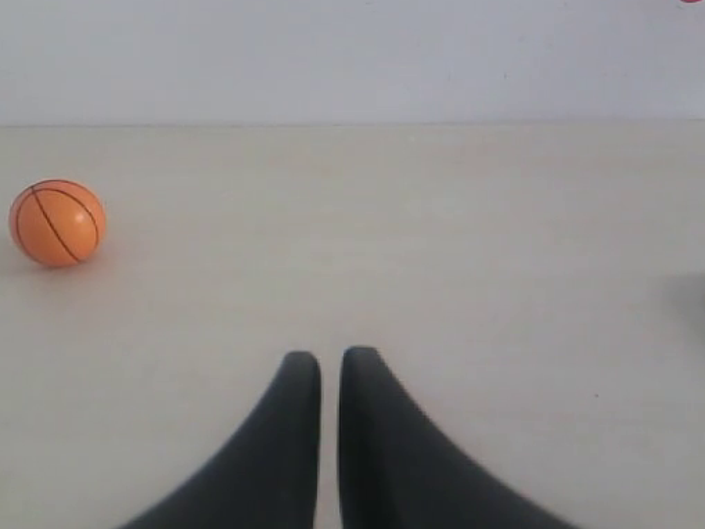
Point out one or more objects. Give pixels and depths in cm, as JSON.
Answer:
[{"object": "orange ball", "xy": [57, 223], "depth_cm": 45.2}]

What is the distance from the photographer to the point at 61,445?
0.36 metres

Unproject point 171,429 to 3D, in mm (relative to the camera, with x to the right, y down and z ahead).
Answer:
(-97, 88, 363)

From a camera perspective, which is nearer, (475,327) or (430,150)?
(475,327)

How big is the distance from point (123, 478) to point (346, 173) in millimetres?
345

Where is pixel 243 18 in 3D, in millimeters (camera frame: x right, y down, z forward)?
(-102, -230, 632)

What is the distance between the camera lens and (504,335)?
0.42m

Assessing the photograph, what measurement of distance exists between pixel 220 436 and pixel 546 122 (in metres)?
0.49

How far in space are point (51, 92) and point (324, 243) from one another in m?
0.37

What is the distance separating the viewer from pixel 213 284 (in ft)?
1.53

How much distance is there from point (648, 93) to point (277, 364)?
0.48 meters

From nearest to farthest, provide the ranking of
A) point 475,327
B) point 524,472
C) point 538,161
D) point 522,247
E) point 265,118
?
point 524,472
point 475,327
point 522,247
point 538,161
point 265,118

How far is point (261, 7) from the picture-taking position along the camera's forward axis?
62.6cm

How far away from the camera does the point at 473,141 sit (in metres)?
0.66

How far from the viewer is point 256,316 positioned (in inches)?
17.29

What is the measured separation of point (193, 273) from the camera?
0.48 metres

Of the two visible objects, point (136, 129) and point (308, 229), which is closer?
point (308, 229)

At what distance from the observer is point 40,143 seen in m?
0.67
